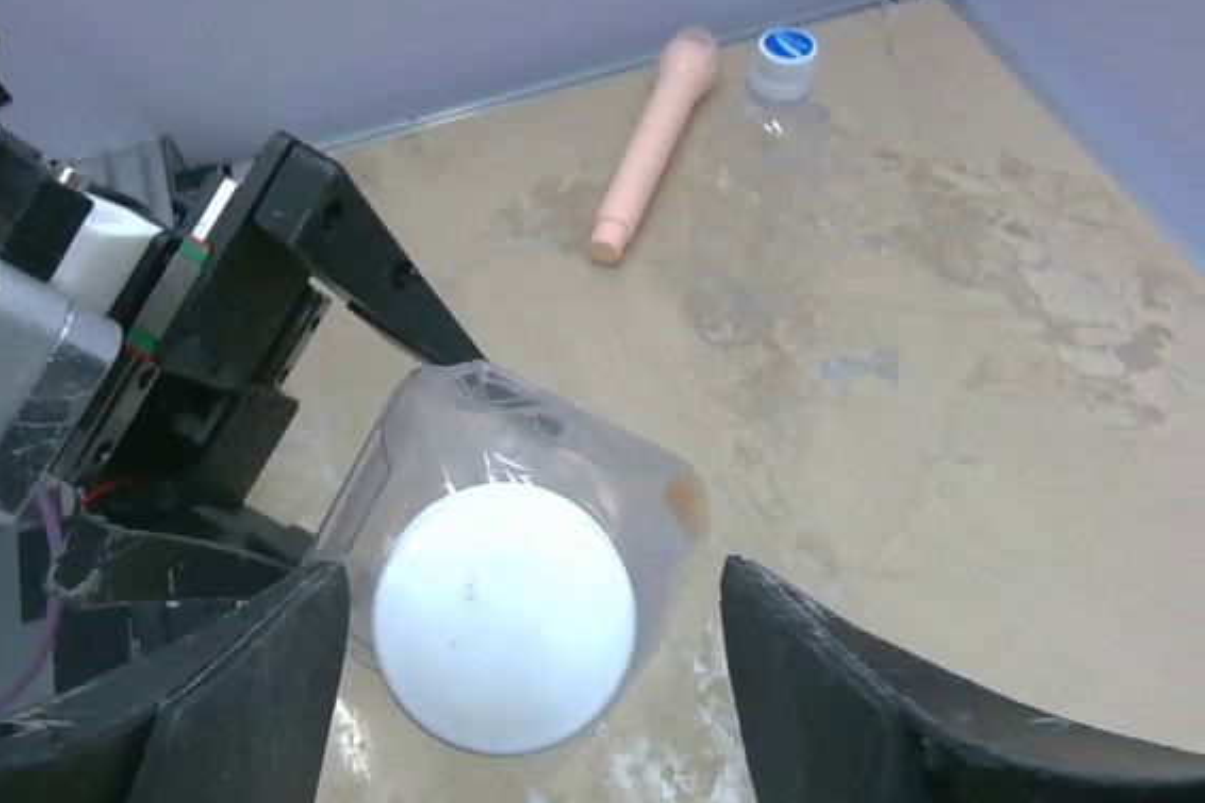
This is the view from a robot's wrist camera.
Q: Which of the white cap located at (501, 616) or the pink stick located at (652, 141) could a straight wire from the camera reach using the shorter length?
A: The white cap
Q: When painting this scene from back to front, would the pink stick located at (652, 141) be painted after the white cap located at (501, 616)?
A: No
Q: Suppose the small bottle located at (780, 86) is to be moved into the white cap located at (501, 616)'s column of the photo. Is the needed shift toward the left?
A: Yes
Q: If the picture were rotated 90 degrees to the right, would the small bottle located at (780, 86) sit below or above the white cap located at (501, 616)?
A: Below
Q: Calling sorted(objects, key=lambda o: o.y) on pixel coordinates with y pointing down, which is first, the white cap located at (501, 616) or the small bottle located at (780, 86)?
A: The small bottle
